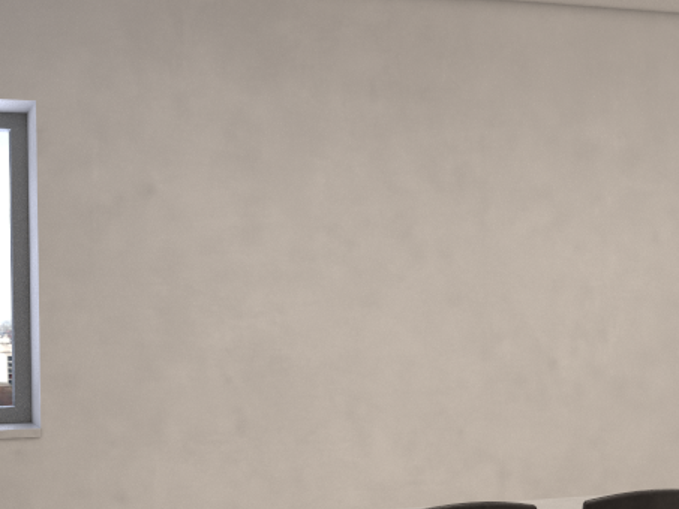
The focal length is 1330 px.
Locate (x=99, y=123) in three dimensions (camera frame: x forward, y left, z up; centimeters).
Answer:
(590, 105, 57)

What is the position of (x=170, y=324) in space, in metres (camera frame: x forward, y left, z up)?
(5.96, 0.76, -0.31)

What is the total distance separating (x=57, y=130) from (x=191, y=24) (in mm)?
779

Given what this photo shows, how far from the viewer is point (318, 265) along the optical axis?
6194mm

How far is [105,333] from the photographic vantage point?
5.86 m

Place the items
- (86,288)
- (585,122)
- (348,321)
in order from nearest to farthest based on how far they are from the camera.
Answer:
(86,288) → (348,321) → (585,122)

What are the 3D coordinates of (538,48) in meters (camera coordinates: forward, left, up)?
(6.62, -0.99, 1.02)

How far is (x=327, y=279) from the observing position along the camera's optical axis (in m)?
6.21

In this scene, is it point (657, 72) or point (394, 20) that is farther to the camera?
point (657, 72)

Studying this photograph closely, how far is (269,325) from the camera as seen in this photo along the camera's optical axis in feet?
20.0

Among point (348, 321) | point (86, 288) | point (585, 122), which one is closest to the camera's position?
point (86, 288)

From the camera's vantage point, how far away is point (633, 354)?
672cm

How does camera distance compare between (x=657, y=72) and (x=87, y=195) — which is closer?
(x=87, y=195)

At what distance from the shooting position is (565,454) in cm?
657

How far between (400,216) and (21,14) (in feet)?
6.37

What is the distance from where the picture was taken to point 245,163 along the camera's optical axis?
610 centimetres

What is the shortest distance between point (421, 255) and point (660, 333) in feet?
4.51

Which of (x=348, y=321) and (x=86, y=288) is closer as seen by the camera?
(x=86, y=288)

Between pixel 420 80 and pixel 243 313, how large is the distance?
4.66ft

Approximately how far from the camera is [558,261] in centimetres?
661

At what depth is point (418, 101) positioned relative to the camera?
640 cm

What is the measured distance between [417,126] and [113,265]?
161 cm

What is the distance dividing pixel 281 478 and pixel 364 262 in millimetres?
1083
